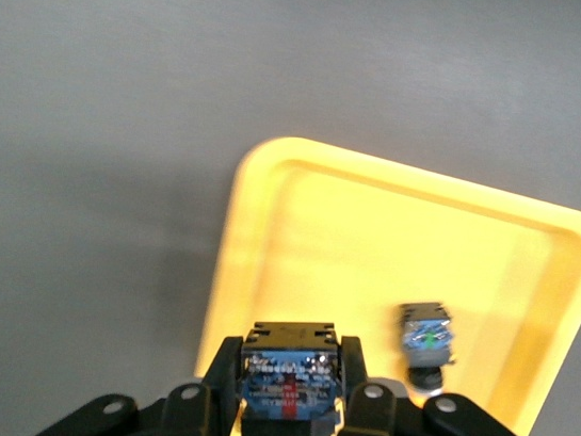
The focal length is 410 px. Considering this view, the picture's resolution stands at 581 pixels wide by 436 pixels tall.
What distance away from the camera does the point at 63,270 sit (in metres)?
0.34

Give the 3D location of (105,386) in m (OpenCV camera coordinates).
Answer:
(-0.160, 0.146, 0.361)

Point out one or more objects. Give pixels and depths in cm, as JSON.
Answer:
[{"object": "yellow tray", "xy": [319, 230], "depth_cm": 31.3}, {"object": "yellow-capped black-blue button", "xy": [290, 378], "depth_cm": 14.0}]

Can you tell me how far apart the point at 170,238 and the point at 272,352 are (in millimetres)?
205

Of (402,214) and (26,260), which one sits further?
(26,260)

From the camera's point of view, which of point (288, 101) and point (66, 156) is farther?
point (66, 156)

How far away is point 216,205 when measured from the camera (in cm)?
31.5

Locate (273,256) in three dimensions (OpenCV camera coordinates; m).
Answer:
(-0.013, 0.030, 0.320)

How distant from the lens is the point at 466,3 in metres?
0.27

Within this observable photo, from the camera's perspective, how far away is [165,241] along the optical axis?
1.067ft

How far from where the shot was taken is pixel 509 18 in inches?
10.63

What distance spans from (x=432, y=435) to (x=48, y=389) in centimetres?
37.3

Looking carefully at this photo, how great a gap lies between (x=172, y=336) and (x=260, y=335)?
21.6 centimetres

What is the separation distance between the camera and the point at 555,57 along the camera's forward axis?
0.898 ft

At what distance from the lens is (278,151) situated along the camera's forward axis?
0.27 metres

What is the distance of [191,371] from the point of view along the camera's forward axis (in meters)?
0.35

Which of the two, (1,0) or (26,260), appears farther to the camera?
(26,260)

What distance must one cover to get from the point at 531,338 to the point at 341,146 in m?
0.21
